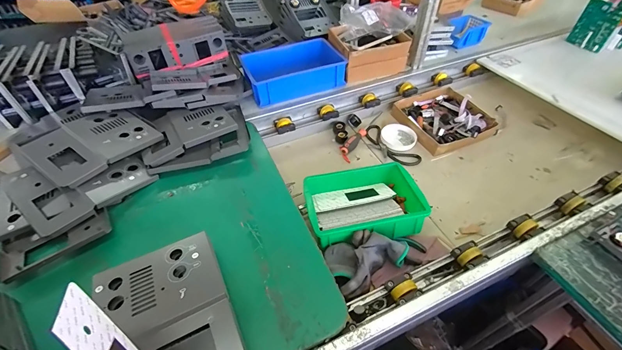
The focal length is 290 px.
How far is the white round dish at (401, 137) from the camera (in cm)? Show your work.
Endpoints: (380, 137), (417, 137)
True span ≈ 11.0 cm
Span in the image = 417 - 380 = 37 px
Depth = focal length * true span / span in the image = 290 * 11.0 / 37 = 86.2 cm
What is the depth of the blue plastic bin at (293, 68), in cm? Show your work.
Endpoints: (250, 84), (346, 59)
True span ≈ 31.8 cm
Span in the image = sqrt((346 - 250)^2 + (84 - 59)^2) = 99 px
Depth = focal length * true span / span in the image = 290 * 31.8 / 99 = 93.2 cm
